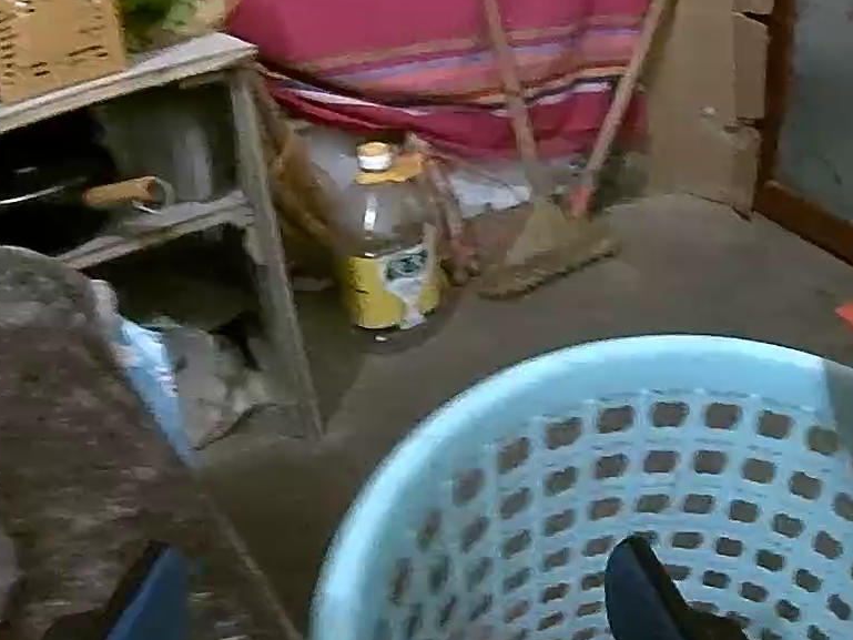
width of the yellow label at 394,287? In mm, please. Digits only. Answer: 160
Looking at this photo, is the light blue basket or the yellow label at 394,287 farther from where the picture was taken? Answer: yellow label
